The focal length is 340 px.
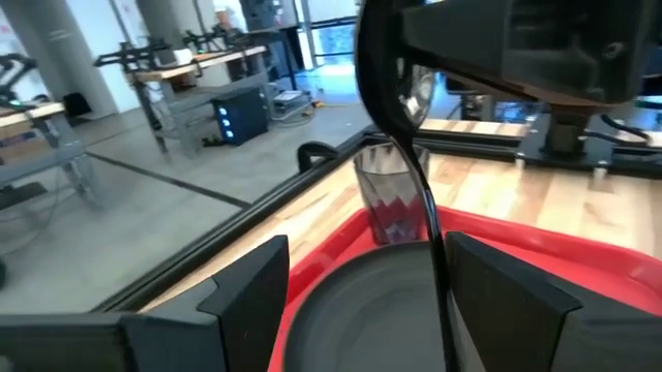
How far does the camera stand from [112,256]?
2263mm

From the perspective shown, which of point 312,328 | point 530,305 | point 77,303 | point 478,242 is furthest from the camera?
point 77,303

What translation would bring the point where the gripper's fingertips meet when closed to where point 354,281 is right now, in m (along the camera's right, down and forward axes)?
(0.011, 0.080, 0.252)

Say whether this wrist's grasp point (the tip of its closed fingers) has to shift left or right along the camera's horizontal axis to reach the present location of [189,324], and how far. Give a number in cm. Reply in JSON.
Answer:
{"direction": "left", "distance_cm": 3.1}

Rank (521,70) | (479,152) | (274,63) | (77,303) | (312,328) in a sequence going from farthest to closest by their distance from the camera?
(274,63)
(77,303)
(479,152)
(312,328)
(521,70)

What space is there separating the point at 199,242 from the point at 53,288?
2286mm

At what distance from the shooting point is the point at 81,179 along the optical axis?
311.1 centimetres

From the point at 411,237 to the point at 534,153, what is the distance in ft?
0.997

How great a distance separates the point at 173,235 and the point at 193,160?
136.2cm

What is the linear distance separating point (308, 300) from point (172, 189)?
3.011 meters

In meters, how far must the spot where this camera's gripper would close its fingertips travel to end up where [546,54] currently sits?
0.099

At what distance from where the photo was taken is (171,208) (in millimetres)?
2701

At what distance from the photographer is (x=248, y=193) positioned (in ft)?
8.679

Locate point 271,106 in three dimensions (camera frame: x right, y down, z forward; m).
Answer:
(-0.749, -0.986, 3.995)

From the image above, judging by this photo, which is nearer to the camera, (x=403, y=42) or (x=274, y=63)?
(x=403, y=42)

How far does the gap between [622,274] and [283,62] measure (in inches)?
192.92

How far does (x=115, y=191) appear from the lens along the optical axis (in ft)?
10.476

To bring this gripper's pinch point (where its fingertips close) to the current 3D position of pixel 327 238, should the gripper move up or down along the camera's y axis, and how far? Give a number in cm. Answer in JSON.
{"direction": "down", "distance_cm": 4.4}

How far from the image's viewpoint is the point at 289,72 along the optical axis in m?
4.868

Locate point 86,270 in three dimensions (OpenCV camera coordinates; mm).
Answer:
(-1639, 534, 2190)

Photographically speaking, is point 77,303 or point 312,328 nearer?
point 312,328

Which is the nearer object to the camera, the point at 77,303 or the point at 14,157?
the point at 77,303

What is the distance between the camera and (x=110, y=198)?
307.7 cm

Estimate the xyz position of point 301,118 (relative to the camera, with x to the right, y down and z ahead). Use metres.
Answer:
(-0.409, -0.889, 4.180)

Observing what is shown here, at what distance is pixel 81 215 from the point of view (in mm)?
2886

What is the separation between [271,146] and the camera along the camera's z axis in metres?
3.503

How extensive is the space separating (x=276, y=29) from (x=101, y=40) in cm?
234.5
